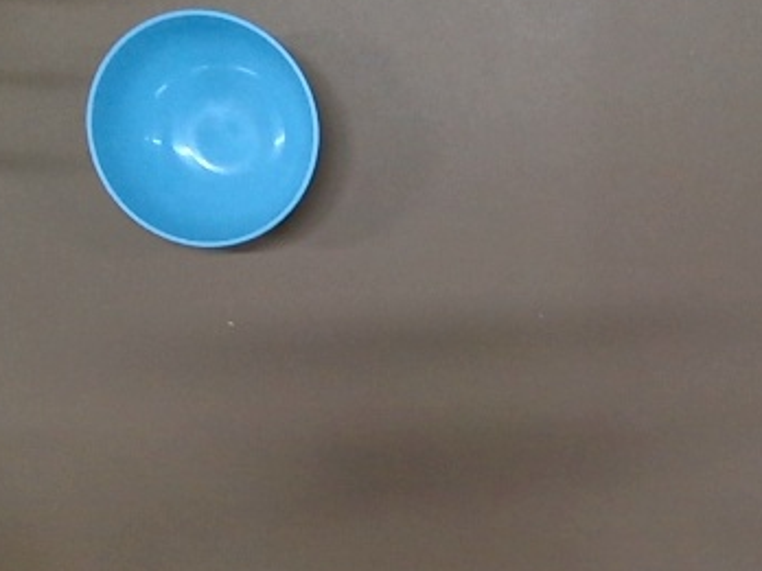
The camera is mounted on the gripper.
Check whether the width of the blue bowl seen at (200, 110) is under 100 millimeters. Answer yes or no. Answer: No.
